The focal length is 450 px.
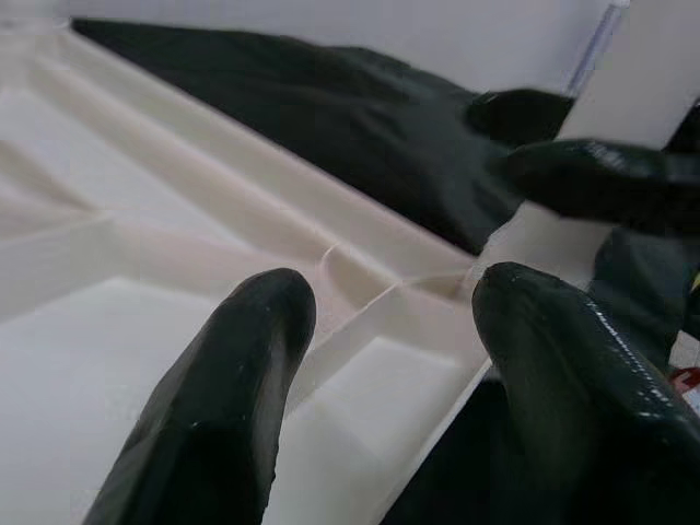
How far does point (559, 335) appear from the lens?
0.218 ft

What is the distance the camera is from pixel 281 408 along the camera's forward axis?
7.7cm

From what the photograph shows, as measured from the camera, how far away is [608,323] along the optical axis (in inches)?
2.73

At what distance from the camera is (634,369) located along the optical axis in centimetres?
6.0

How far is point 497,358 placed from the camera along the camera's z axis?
3.60 inches

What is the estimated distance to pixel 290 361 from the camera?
0.270 ft

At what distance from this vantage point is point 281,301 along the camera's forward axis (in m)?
0.079

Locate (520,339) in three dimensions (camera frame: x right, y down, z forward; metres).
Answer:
(0.029, 0.014, 0.077)

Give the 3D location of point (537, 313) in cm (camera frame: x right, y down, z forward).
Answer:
(3.0, 0.9, 7.2)

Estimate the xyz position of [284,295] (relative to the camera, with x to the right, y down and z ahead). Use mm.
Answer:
(-13, 7, 82)

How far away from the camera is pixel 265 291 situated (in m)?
0.080

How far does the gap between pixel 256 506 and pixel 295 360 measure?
0.098ft

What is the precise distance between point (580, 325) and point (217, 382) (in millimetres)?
53

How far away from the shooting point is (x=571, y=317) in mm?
68
